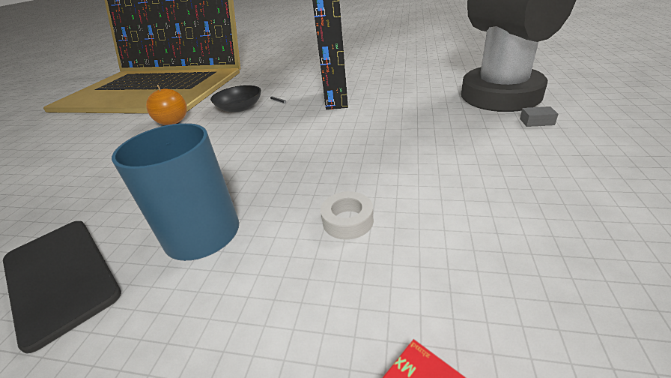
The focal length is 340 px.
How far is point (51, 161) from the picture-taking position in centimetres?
53.9

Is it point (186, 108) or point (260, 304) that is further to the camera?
point (186, 108)

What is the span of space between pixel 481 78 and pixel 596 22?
601mm

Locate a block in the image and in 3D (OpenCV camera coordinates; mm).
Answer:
[538,116], at (283, -100, 468)

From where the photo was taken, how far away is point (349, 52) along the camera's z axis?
875 millimetres

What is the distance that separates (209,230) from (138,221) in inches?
5.02

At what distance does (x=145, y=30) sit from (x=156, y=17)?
1.90 inches

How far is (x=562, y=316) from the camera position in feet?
0.817

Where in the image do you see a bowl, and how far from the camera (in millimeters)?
[236,97], 665 millimeters

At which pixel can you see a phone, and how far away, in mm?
(57, 285), 313 mm

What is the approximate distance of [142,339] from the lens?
0.880 ft

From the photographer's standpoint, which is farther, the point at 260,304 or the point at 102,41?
the point at 102,41

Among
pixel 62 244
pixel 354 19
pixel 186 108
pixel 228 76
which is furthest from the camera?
pixel 354 19

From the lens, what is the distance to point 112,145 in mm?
566

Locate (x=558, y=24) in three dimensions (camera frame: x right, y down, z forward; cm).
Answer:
(30.9, -22.8, 46.6)

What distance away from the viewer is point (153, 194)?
284 millimetres

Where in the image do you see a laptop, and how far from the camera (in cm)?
(162,55), 85.9 cm

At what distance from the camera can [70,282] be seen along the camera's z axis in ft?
1.030

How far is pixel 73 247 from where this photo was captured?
354 mm

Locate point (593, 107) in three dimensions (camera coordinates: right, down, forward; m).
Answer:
(0.387, -0.122, 0.504)

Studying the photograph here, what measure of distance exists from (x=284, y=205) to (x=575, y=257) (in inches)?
11.24
